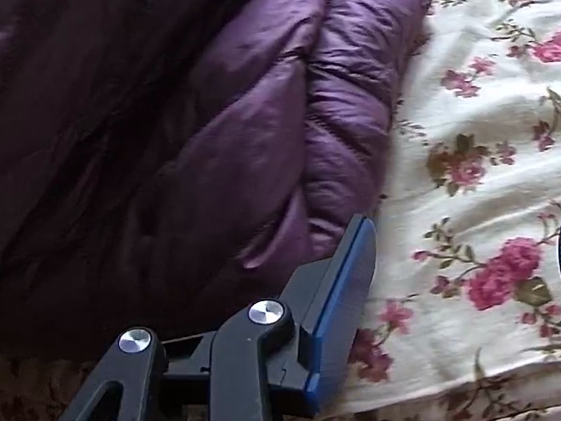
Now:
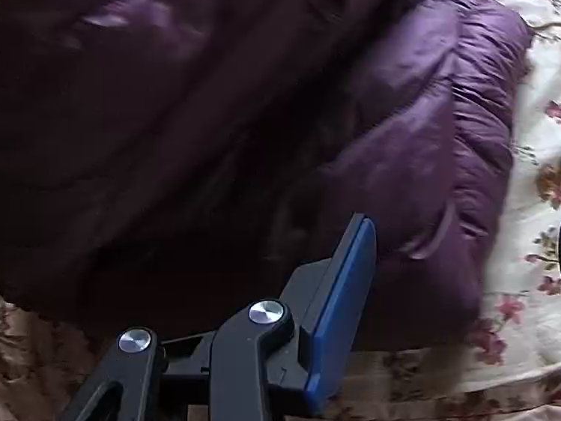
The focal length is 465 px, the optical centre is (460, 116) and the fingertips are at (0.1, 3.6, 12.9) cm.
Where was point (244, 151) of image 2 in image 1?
[105, 155]
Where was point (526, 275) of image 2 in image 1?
[414, 276]
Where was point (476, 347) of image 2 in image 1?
[358, 363]
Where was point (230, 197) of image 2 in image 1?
[89, 206]
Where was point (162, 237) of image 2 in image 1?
[39, 251]
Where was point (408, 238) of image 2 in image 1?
[243, 243]
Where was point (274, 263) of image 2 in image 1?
[128, 274]
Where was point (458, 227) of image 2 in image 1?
[306, 226]
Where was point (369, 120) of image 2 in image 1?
[208, 111]
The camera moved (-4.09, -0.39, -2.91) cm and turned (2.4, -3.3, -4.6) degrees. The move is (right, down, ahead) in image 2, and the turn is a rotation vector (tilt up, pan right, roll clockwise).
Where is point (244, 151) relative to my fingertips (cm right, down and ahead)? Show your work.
Match in image 1: (105, 155)
Lens distortion: too large to triangulate
Depth by eye ≈ 17.0 cm
Right of the camera ≈ -8.6 cm
Down from the camera ≈ 1.4 cm
Offset = (right, down, depth) − fingertips = (-8.6, 1.4, 17.0) − (0.1, 3.6, 12.9) = (-8.7, -2.2, 4.1) cm
Between the fingers? no
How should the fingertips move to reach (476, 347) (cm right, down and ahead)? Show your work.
Match in image 1: (358, 363)
Lens distortion: too large to triangulate
Depth by eye ≈ 17.3 cm
Right of the camera ≈ 0.6 cm
Down from the camera ≈ 9.4 cm
Offset = (right, down, depth) − fingertips = (0.6, 9.4, 17.3) − (0.1, 3.6, 12.9) = (0.5, 5.8, 4.4) cm
Between the fingers? no
